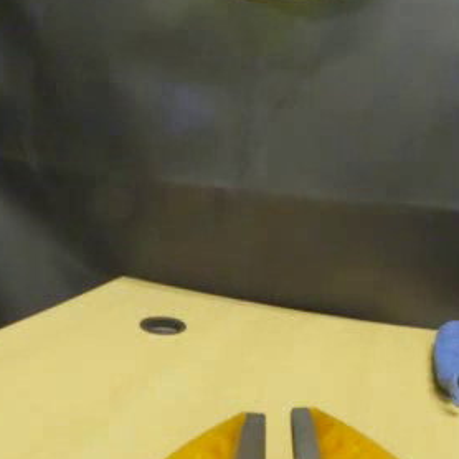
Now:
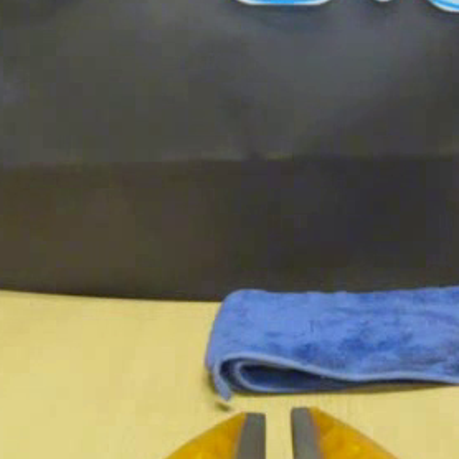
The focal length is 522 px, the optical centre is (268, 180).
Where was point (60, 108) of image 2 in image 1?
[324, 148]
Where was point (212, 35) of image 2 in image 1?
[457, 101]
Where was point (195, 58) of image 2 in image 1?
[447, 120]
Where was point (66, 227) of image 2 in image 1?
[312, 251]
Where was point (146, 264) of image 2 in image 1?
[376, 291]
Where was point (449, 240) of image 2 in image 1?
out of view
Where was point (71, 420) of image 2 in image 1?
[331, 415]
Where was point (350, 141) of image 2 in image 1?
out of view
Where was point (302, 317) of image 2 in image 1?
out of view
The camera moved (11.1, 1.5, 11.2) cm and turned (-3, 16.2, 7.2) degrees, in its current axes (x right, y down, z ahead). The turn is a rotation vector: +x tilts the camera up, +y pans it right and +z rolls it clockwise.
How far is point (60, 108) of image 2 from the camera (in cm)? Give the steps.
In image 1: (324, 148)
Lens distortion: too large to triangulate
Depth by eye ≈ 55.9 cm
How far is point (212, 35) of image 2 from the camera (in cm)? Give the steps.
In image 1: (457, 101)
Lens distortion: too large to triangulate
Depth by eye ≈ 56.5 cm
